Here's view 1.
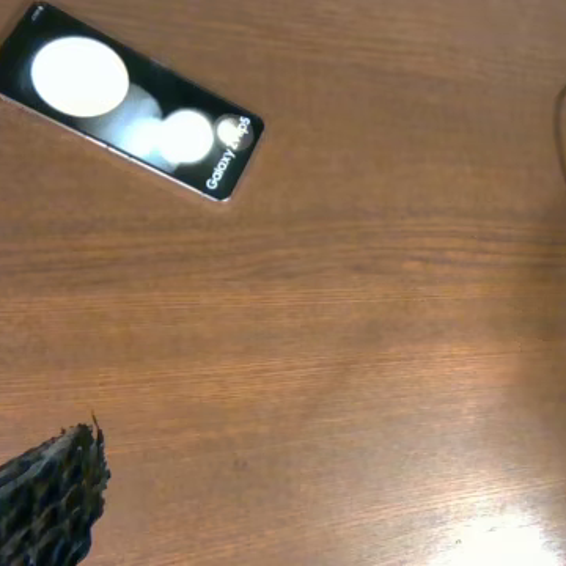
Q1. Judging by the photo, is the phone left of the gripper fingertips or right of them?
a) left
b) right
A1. a

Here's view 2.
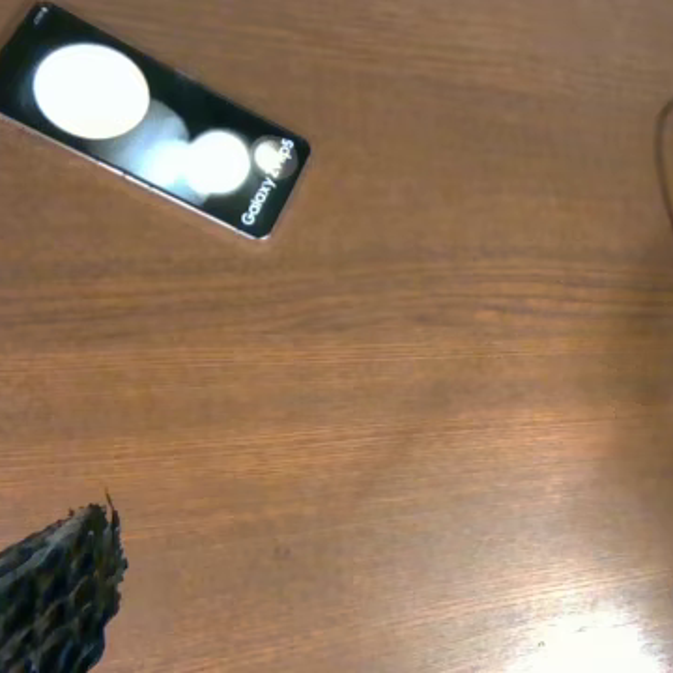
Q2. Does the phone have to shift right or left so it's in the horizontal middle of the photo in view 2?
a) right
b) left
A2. a

